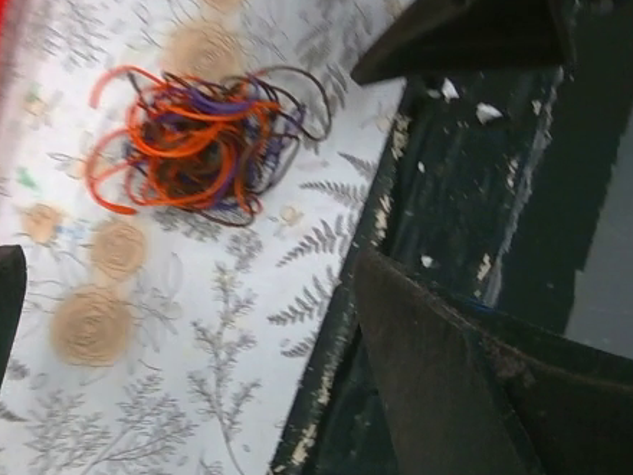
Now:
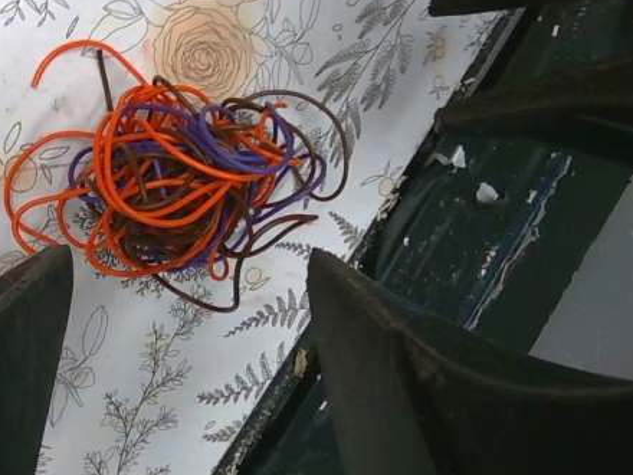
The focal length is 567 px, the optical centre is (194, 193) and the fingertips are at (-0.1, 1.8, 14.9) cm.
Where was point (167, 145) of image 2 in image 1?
[177, 111]
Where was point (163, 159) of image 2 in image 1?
[178, 123]
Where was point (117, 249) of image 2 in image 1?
[168, 203]
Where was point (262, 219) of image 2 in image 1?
[281, 167]
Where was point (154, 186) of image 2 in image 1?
[173, 140]
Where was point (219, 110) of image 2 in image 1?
[215, 85]
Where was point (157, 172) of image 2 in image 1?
[175, 133]
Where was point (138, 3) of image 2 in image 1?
[150, 37]
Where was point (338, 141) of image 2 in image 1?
[329, 97]
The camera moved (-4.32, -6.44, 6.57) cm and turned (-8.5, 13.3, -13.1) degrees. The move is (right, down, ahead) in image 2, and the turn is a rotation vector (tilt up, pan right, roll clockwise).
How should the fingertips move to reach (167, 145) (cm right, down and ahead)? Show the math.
Match in image 1: (177, 111)
Lens distortion: small
Without the rotation = (177, 111) rotated by (8.5, -13.3, 13.1) degrees = (71, 1)
Disparity in y = 1 − 145 = -144 px
Pixels from centre = 1 − 193 = -192 px
Depth = (focal length × move down − pixels from centre × move ahead) ÷ disparity = (567 × (-6.44) − (-192) × 6.57) ÷ (-144) = (-3651.48 − (-1261.44)) ÷ (-144) = -2390.04 ÷ (-144) = 16.6 cm
Right of the camera = (x − centre x) × depth ÷ focal length = (167 − 194) × 16.6 ÷ 567 = -0.8 cm
Down from the camera = (y − centre y) × depth ÷ focal length = (145 − 193) × 16.6 ÷ 567 = -1.4 cm
Offset = (right, down, depth) − fingertips = (-0.8, -1.4, 16.6) − (-0.1, 1.8, 14.9) = (-0.7, -3.2, 1.7) cm
If I closed now, would that point be between the fingertips? no
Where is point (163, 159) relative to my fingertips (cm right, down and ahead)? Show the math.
Match in image 1: (178, 123)
Lens distortion: small
Without the rotation = (178, 123) rotated by (8.5, -13.3, 13.1) degrees = (69, 14)
Disparity in y = 14 − 159 = -145 px
Pixels from centre = 14 − 193 = -179 px
Depth = (focal length × move down − pixels from centre × move ahead) ÷ disparity = (567 × (-6.44) − (-179) × 6.57) ÷ (-145) = (-3651.48 − (-1176.03)) ÷ (-145) = -2475.45 ÷ (-145) = 17.1 cm
Right of the camera = (x − centre x) × depth ÷ focal length = (163 − 194) × 17.1 ÷ 567 = -0.9 cm
Down from the camera = (y − centre y) × depth ÷ focal length = (159 − 193) × 17.1 ÷ 567 = -1.0 cm
Offset = (right, down, depth) − fingertips = (-0.9, -1.0, 17.1) − (-0.1, 1.8, 14.9) = (-0.8, -2.8, 2.2) cm
If I closed now, would that point be between the fingertips? no
